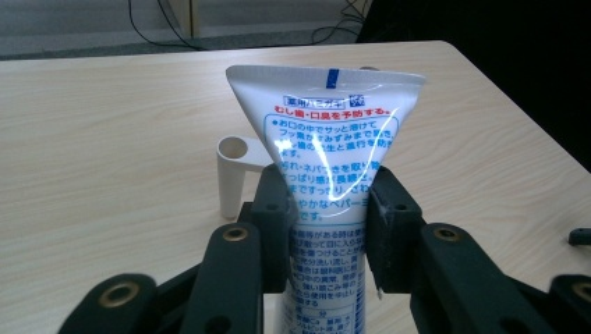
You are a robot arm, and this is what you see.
Give me the direct distance from the tube located at column 328, row 167 to the surface at column 177, row 219. Roughly is fine. Tell me briefly.
roughly 22 cm
What distance is there between the surface at column 424, row 92 and the surface at column 160, row 74? Roughly is fine. Tell me briefly.
38 cm or so.
Is the surface at column 131, row 25 nearer to the point the photo was taken from than the tube located at column 328, row 167?
No
Which is the more faraway one, the surface at column 351, row 152 or the surface at column 476, row 160? Tell me briefly.
The surface at column 476, row 160, by depth.
Work out how far the surface at column 351, row 152 is from the surface at column 131, row 25. Roughly is fine. Tell me briefly.
Somewhere around 166 cm.
